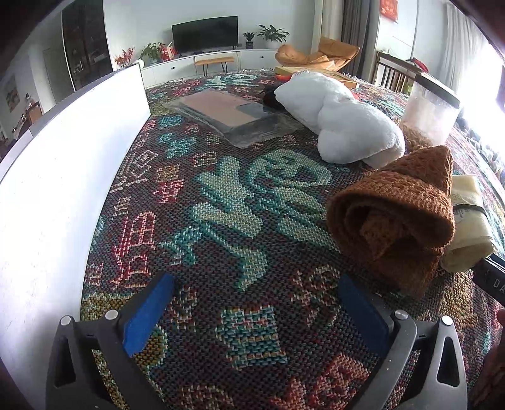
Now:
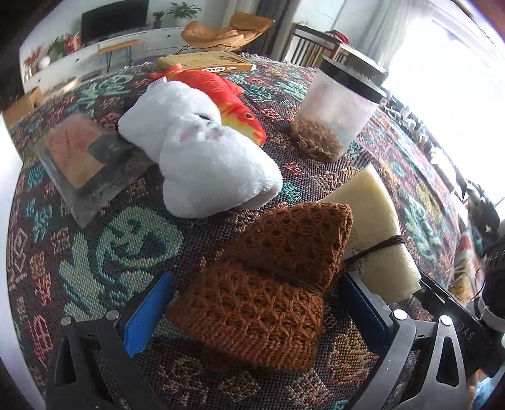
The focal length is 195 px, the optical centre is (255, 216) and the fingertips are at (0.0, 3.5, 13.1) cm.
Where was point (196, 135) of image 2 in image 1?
[350, 101]
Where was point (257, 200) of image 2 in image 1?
[388, 155]
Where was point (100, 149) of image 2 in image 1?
[250, 110]
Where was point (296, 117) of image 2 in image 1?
[400, 125]
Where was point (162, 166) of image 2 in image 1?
[323, 116]
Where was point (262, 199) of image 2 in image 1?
[390, 156]
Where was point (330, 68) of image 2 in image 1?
[424, 81]
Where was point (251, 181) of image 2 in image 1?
[391, 131]
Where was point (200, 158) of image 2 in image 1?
[358, 111]
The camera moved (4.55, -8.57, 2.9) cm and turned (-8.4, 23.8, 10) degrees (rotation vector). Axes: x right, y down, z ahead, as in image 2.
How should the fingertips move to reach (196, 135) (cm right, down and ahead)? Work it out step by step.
Same point in image 1: (350, 101)
Lens distortion: too large to triangulate
Depth by eye ≈ 11.8 cm
Right of the camera ≈ -3.9 cm
Down from the camera ≈ -5.4 cm
Offset = (right, down, depth) - fingertips = (-3.9, -5.4, 11.8) - (0.0, 3.5, 13.1) = (-3.9, -8.9, -1.3) cm
Would the fingertips close on that exact spot? no
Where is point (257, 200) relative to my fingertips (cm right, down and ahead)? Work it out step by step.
Same point in image 1: (388, 155)
Lens distortion: too large to triangulate
Depth by eye ≈ 14.9 cm
Right of the camera = (x - centre x) * depth / focal length = (257 - 255) * 14.9 / 195 = 0.2 cm
Down from the camera = (y - centre y) * depth / focal length = (200 - 216) * 14.9 / 195 = -1.2 cm
Offset = (right, down, depth) - fingertips = (0.2, -1.2, 14.9) - (0.0, 3.5, 13.1) = (0.2, -4.7, 1.8) cm
Would the fingertips close on that exact spot? no
